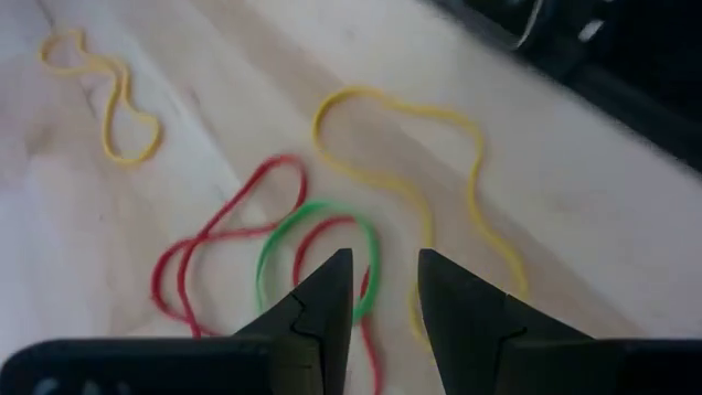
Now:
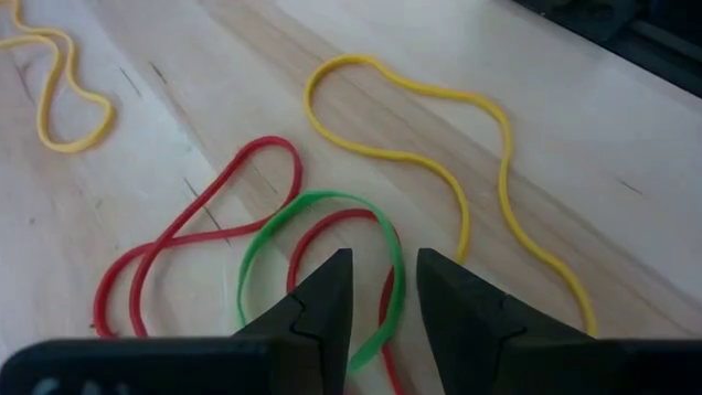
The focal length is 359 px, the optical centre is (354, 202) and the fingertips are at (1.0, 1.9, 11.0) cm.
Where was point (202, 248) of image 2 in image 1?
[230, 242]
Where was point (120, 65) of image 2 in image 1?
[164, 90]
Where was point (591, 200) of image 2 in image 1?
[530, 212]
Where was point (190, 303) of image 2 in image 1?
[221, 284]
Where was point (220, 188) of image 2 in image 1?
[244, 195]
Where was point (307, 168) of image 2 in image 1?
[311, 182]
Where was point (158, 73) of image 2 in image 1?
[194, 96]
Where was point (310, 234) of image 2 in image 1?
[311, 234]
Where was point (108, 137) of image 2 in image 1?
[157, 150]
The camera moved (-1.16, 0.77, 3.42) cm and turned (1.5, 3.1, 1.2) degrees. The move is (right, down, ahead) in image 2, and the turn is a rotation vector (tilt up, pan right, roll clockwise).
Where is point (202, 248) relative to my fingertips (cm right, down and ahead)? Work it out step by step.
Match in image 1: (230, 242)
Lens distortion: small
Without the rotation = (230, 242) rotated by (-1.5, -3.1, -1.2) degrees = (208, 255)
Parallax in y = 255 − 248 = 7 px, too small to triangulate
Estimated depth ≈ 12.4 cm
Right of the camera = (x − centre x) × depth / focal length = (202 − 354) × 12.4 / 359 = -5.3 cm
Down from the camera = (y − centre y) × depth / focal length = (248 − 202) × 12.4 / 359 = 1.6 cm
Offset = (right, down, depth) − fingertips = (-5.3, 1.6, 12.4) − (1.0, 1.9, 11.0) = (-6.3, -0.3, 1.4) cm
If I closed now, would that point be between the fingertips? no
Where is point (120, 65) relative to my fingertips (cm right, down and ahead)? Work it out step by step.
Match in image 1: (164, 90)
Lens distortion: small
Without the rotation = (164, 90) rotated by (-1.5, -3.1, -1.2) degrees = (138, 101)
Parallax in y = 101 − 65 = 36 px
Pixels from centre = 101 − 202 = -101 px
Depth = (focal length × move down − pixels from centre × move ahead) / parallax = (359 × 0.77 − (-101) × 3.42) / 36 = (276.43 − (-345.42)) / 36 = 621.85 / 36 = 17.3 cm
Right of the camera = (x − centre x) × depth / focal length = (120 − 354) × 17.3 / 359 = -11.3 cm
Down from the camera = (y − centre y) × depth / focal length = (65 − 202) × 17.3 / 359 = -6.6 cm
Offset = (right, down, depth) − fingertips = (-11.3, -6.6, 17.3) − (1.0, 1.9, 11.0) = (-12.3, -8.5, 6.3) cm
If I closed now, would that point be between the fingertips? no
